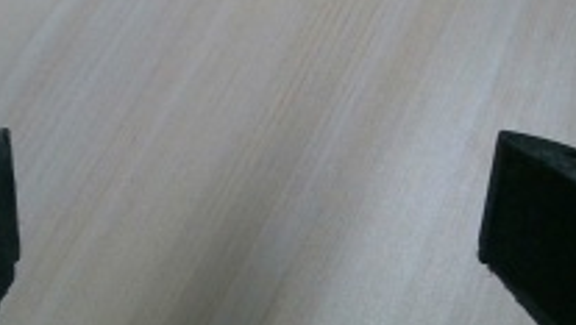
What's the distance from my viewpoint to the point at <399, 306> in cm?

16.7

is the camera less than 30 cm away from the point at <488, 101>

yes

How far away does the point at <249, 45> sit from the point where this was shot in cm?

17.8

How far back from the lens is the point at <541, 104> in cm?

19.1

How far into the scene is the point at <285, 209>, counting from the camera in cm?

16.8

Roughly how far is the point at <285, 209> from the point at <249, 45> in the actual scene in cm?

4.9

